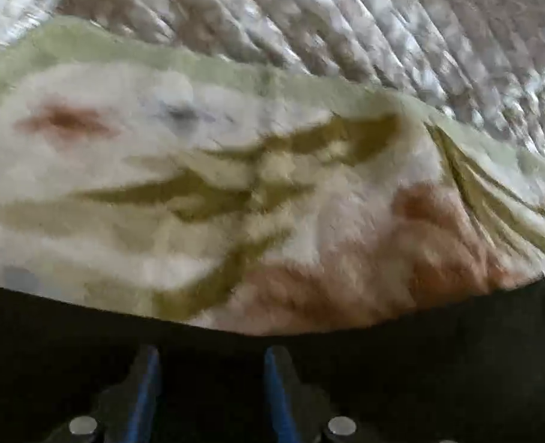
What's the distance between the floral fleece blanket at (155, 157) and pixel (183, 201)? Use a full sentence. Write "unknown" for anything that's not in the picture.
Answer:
In the real scene, the floral fleece blanket at (155, 157) and pixel (183, 201) are separated by 3.9cm, point to point.
